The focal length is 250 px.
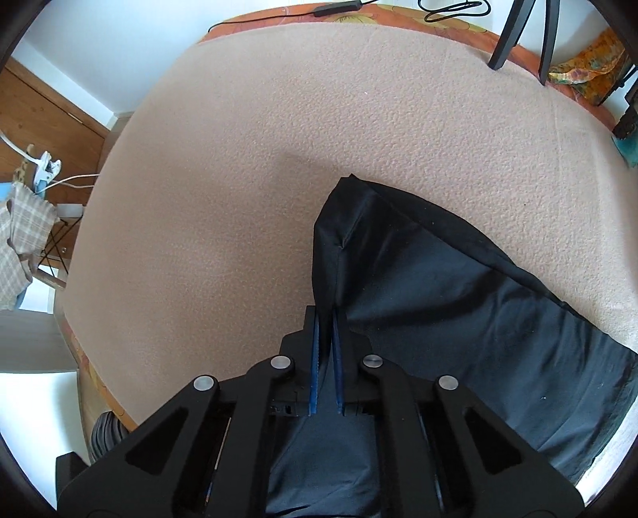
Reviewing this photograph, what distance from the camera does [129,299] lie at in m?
0.189

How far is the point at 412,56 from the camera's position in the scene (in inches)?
6.92

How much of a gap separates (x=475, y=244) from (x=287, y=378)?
0.419 feet

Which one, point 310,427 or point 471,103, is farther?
point 471,103

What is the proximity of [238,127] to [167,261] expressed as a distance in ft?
0.447

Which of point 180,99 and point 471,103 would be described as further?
point 180,99

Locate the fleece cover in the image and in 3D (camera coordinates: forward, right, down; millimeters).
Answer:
(278,159), at (179, -32, -72)

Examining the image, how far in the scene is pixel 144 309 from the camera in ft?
0.597

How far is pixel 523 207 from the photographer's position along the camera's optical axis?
0.133 m

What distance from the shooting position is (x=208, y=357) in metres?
0.160

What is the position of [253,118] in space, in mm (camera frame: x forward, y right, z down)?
(195, -61, -121)

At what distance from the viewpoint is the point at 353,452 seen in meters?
0.125

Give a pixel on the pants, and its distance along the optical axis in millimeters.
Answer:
(458, 287), 129 millimeters

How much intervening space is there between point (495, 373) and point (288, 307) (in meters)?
0.145

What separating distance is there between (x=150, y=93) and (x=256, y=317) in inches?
16.09

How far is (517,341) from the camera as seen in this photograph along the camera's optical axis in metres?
0.114

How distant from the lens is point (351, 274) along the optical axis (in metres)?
0.134

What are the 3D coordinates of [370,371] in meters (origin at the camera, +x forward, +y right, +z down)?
(0.072, 0.016, 0.038)

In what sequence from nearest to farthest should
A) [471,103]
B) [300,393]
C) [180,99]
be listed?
[300,393]
[471,103]
[180,99]
